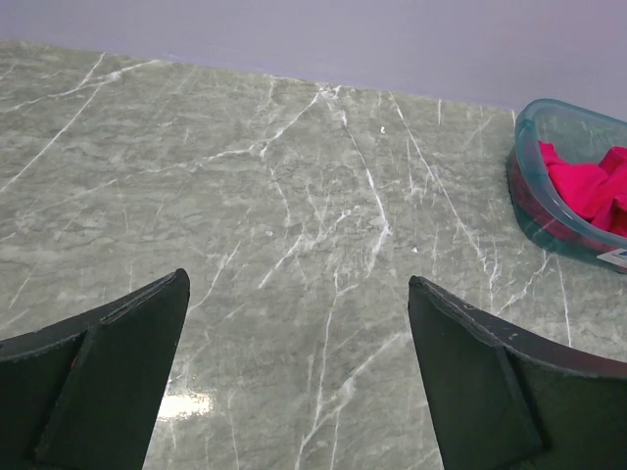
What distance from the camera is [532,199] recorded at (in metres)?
0.485

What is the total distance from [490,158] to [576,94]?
240mm

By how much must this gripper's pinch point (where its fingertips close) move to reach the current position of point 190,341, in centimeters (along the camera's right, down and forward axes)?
(-10.6, 7.7, 20.1)

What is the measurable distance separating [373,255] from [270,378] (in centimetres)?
18.3

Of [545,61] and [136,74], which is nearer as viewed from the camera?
[136,74]

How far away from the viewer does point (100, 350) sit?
0.089 meters

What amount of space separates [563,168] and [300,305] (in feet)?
1.328

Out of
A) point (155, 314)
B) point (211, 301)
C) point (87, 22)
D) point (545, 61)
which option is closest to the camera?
point (155, 314)

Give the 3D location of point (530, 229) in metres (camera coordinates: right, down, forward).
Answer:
(0.297, -0.011, 0.518)

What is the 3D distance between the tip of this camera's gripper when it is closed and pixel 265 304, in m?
0.246

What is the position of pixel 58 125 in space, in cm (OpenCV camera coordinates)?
(-28.9, -12.7, 43.1)

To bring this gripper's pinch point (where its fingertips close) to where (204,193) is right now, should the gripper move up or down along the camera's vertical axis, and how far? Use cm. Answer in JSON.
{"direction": "up", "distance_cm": 6.8}

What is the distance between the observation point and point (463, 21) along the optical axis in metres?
0.532

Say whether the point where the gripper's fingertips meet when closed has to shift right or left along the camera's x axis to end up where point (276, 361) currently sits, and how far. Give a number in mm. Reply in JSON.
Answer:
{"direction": "left", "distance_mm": 27}

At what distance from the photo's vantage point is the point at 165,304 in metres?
0.127

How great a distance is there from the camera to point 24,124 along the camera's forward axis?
16.56 inches

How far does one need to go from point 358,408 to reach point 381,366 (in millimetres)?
48

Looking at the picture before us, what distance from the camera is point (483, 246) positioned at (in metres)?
0.499

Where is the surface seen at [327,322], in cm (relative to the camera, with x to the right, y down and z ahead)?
(1.6, 8.7, 39.3)

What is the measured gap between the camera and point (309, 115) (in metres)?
0.542

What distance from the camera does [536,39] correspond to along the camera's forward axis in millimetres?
568

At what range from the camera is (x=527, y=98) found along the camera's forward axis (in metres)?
0.666

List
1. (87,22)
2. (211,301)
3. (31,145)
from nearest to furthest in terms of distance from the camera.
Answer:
1. (211,301)
2. (31,145)
3. (87,22)

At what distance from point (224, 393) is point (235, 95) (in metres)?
0.384

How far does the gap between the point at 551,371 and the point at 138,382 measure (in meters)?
0.102

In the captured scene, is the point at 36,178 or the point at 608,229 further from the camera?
the point at 608,229

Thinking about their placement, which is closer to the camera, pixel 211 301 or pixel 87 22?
pixel 211 301
